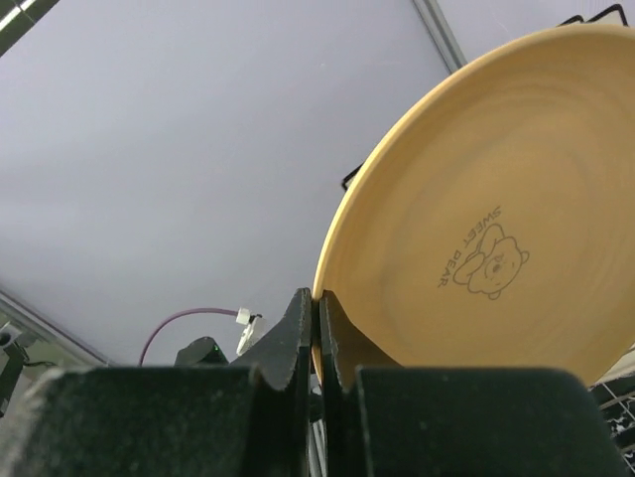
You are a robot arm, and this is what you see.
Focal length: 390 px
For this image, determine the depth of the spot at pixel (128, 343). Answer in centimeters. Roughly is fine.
93 centimeters
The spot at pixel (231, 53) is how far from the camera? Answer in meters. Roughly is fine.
0.71 meters
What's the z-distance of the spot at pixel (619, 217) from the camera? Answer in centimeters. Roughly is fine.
18 centimeters
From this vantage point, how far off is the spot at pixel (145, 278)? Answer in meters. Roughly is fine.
0.87 meters
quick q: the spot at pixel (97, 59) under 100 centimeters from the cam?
Yes
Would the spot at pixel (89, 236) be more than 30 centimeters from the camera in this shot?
Yes
